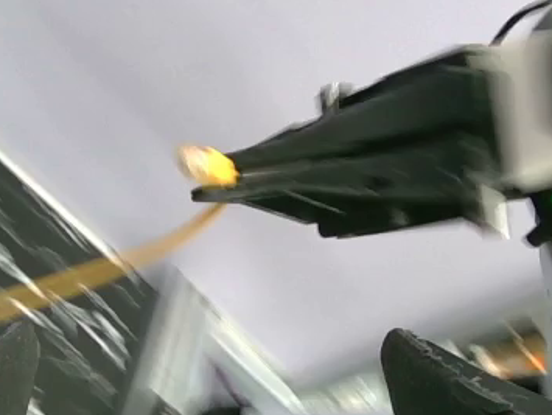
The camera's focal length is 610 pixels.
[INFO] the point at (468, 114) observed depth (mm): 252
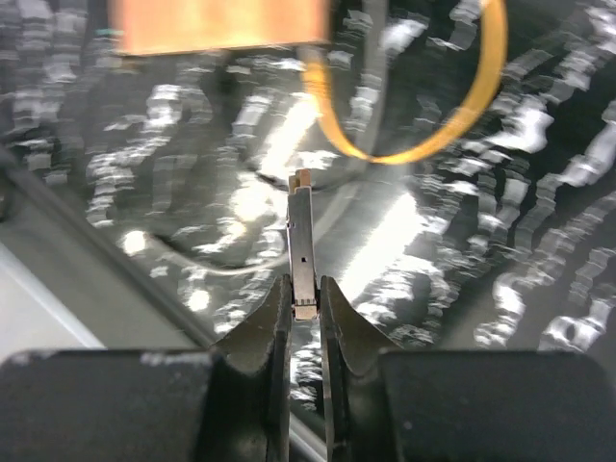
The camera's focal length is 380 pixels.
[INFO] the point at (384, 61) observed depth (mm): 319
